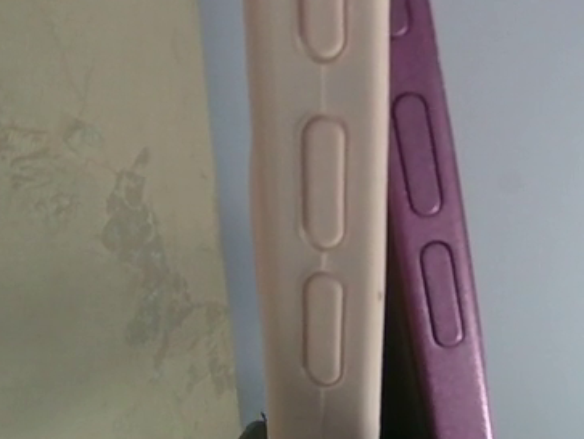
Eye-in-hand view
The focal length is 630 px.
How far away does the spot at x=232, y=253 sit from the point where this was shot?
1) 44.7 cm
2) 74.3 cm
3) 123.3 cm
4) 204.8 cm
Answer: 2)
How distant is the spot at x=147, y=118 from the spot at x=448, y=84?
1) 67.8 cm
2) 48.4 cm
3) 34.5 cm
Answer: 3)
camera to the spot at x=98, y=357 distance pls
1) 16.7 cm
2) 27.9 cm
3) 46.5 cm
4) 77.7 cm
Answer: 3)
Is the camera more than 30 cm away from the spot at x=147, y=118?
1) Yes
2) No
Answer: 1)
Which has the lower depth value, the spot at x=31, y=314 or the spot at x=507, y=196?
1) the spot at x=507, y=196
2) the spot at x=31, y=314
Answer: 2)
What's the depth to the spot at x=206, y=116?
1) 29.5 cm
2) 45.6 cm
3) 70.3 cm
Answer: 3)
